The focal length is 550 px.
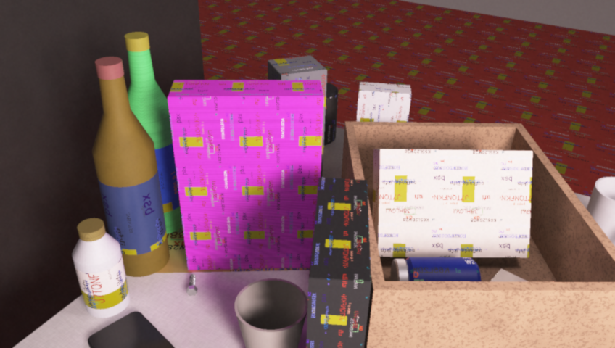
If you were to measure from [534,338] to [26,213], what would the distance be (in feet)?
2.771

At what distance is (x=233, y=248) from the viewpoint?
30.34 inches

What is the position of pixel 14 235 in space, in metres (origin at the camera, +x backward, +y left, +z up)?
(-0.977, 0.516, -0.109)

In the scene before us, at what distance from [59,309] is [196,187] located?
599 millimetres

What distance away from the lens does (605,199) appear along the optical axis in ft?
2.575

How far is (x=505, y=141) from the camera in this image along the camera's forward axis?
943mm

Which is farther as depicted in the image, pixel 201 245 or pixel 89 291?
pixel 201 245

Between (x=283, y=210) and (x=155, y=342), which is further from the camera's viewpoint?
(x=283, y=210)

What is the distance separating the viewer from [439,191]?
772mm

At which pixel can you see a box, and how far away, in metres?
(452, 202), 0.774 metres

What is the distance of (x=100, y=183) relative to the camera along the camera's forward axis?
70.5 centimetres

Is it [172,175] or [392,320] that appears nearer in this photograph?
[392,320]

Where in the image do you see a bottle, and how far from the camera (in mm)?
[128, 177], 689 mm

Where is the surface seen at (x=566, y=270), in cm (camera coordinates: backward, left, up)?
(-75.5, -35.3, -13.2)

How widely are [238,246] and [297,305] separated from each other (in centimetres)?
15.2

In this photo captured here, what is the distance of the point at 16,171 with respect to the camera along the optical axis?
3.094 feet

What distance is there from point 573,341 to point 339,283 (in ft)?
1.105

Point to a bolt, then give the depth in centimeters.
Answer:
(191, 286), 74.4 centimeters

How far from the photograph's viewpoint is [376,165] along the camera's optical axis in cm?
80.0

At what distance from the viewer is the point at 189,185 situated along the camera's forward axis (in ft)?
2.334
